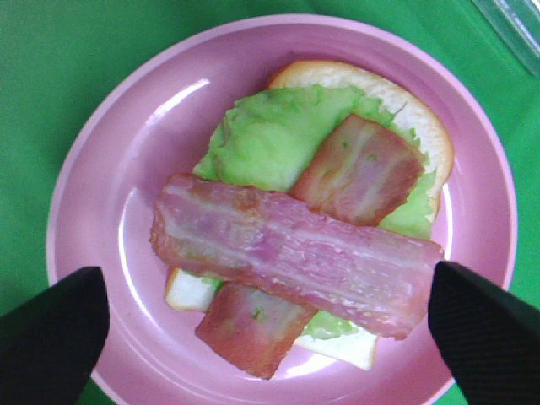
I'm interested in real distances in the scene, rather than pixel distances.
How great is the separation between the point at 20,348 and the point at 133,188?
12.2 centimetres

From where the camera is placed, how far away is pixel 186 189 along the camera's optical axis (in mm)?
173

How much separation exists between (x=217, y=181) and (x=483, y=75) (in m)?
0.146

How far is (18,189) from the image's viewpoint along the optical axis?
196 mm

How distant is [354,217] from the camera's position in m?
0.183

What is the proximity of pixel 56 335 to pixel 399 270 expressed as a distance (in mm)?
143

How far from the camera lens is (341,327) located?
19.2 cm

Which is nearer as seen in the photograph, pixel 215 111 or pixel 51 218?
pixel 51 218

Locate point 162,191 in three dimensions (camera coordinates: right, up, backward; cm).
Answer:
(-4.4, -0.3, -17.3)

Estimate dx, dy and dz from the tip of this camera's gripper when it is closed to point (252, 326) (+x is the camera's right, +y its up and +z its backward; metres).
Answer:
(-0.007, -0.032, -0.067)

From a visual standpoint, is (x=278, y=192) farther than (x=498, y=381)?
Yes

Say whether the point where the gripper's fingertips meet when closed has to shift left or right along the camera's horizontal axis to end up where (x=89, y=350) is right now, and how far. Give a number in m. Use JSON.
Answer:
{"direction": "left", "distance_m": 0.043}

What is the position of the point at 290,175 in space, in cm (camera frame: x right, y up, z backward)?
(1.0, 0.4, -17.9)

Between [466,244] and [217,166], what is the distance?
13.3 cm

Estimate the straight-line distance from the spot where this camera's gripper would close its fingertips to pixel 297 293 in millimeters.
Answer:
66

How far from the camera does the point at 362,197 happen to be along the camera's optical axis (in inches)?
7.19

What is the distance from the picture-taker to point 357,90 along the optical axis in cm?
17.3

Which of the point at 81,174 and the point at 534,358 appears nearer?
the point at 534,358

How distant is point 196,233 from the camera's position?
0.176 meters

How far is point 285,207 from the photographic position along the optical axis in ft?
0.585

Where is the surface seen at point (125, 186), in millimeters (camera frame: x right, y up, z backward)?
(-66, -1, -192)

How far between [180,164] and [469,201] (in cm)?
14.2

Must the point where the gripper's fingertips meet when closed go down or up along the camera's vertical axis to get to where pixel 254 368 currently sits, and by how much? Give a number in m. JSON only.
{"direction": "down", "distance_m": 0.051}

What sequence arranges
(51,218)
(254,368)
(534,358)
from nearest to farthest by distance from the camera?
(534,358) < (51,218) < (254,368)

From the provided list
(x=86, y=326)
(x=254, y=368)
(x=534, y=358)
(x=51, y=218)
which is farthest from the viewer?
(x=254, y=368)

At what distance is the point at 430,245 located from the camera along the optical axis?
0.190 meters

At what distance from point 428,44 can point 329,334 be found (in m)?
0.147
